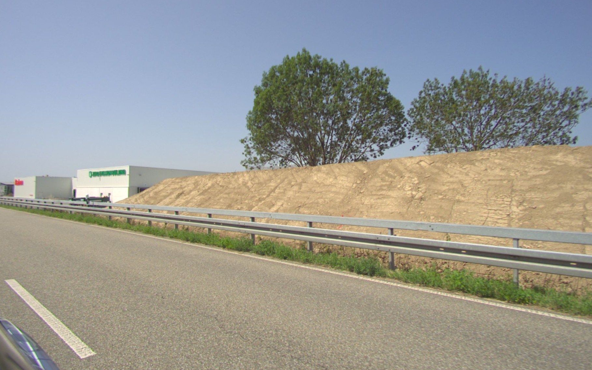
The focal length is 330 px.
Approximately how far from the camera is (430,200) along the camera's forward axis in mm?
8904

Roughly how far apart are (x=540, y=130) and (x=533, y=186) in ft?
48.5

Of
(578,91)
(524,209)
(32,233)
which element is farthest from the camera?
(578,91)

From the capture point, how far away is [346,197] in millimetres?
10712

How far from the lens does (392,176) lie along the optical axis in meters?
10.8

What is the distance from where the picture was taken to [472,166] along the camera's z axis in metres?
9.53

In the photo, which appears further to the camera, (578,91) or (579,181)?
(578,91)

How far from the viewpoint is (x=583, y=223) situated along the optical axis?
6493 millimetres

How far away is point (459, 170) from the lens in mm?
9634

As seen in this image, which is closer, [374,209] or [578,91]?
[374,209]

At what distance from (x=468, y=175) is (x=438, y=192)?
1.00 meters

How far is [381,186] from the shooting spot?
10456mm

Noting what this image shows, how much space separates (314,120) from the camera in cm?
2200

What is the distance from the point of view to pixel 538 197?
758cm

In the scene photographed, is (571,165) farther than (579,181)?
Yes

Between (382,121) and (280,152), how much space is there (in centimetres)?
727

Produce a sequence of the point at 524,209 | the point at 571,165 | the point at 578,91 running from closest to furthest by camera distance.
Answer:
the point at 524,209, the point at 571,165, the point at 578,91

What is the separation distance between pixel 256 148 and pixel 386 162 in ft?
46.4

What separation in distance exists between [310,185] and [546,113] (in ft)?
48.2

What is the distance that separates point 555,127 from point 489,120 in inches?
199

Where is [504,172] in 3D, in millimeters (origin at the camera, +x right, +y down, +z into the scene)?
(5501, -327, 8760)

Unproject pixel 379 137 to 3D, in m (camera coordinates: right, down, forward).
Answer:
(5.67, -3.16, 22.29)

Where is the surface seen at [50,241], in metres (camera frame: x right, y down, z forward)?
(-7.26, 1.63, 9.45)
